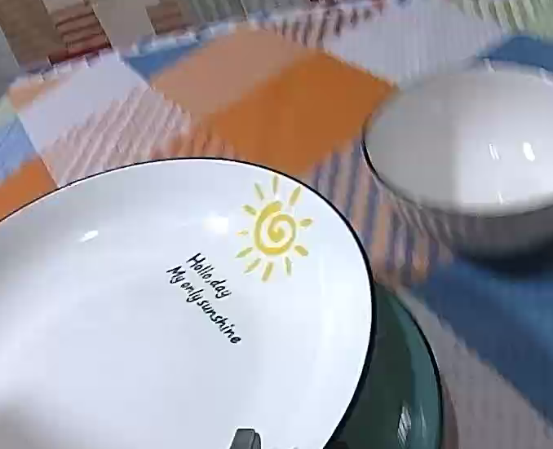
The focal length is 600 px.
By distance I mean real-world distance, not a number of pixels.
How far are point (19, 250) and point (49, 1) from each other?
1.359 meters

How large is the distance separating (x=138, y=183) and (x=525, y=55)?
0.323m

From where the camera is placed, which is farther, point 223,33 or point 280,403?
point 223,33

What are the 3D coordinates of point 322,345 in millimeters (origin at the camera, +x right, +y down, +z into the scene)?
(13, 35, 173)

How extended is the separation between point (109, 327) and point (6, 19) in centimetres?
149.6

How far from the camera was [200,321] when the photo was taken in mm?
204

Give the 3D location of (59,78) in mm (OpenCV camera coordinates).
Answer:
(-241, -170, 644)

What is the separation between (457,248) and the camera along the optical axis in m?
0.279

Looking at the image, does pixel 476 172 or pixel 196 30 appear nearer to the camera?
pixel 476 172

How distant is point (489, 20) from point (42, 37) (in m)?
1.305

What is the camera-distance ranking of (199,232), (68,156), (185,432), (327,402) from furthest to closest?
(68,156), (199,232), (185,432), (327,402)

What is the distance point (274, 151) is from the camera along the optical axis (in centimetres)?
41.6

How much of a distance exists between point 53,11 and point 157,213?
1.385 m

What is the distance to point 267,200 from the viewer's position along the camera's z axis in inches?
8.45

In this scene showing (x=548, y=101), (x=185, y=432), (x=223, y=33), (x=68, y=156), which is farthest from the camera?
(x=223, y=33)

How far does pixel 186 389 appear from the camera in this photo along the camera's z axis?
0.618 feet

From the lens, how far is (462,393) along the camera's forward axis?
249 mm

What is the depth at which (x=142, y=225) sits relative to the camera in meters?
0.234

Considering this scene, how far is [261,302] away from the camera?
199 mm

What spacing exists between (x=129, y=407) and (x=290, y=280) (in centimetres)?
6.8

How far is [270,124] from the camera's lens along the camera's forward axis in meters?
0.441

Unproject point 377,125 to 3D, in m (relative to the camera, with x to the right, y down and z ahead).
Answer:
(0.051, -0.051, 0.307)

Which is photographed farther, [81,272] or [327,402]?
[81,272]
